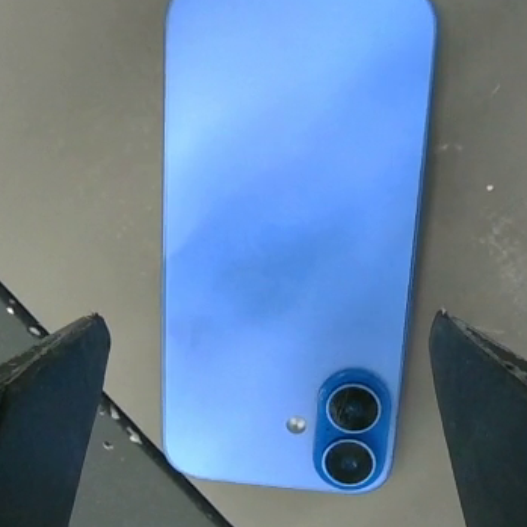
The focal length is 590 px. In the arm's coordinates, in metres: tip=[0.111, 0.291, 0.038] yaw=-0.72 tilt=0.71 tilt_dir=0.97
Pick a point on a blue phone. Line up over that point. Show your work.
Blue phone: at (299, 77)
Going straight down, the gripper lands at: (277, 307)
Gap right in the picture ≈ 0.006 m
Gap up in the picture ≈ 0.063 m
Picture right, in the arm's axes = (cos(yaw), sin(yaw)) = (cos(-0.72), sin(-0.72)) = (0.752, -0.659)
Picture up, in the arm's axes = (-sin(yaw), cos(yaw)) = (0.659, 0.752)
Move = gap right × picture right + gap up × picture up = 0.006 × (0.752, -0.659) + 0.063 × (0.659, 0.752) = (0.046, 0.043) m
Target = tip + move = (0.111, 0.291) + (0.046, 0.043) = (0.157, 0.334) m
Distance to move = √(0.046² + 0.043²) = 0.063 m
Already lined up (within 0.02 m)? 0.063 ≥ 0.02, so no
